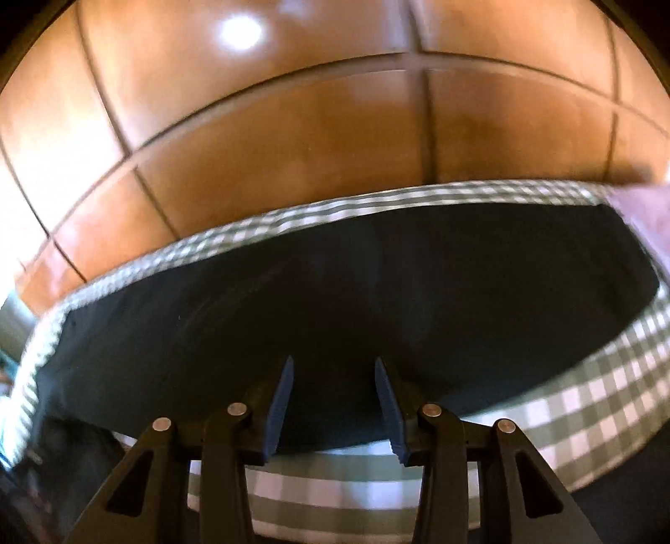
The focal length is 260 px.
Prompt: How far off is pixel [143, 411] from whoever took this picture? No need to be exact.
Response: 14 centimetres

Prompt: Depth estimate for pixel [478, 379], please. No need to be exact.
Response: 12 centimetres

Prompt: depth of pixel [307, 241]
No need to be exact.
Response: 23 centimetres

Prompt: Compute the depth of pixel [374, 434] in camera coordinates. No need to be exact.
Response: 11 centimetres

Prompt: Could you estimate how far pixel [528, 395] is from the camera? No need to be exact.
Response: 11 centimetres

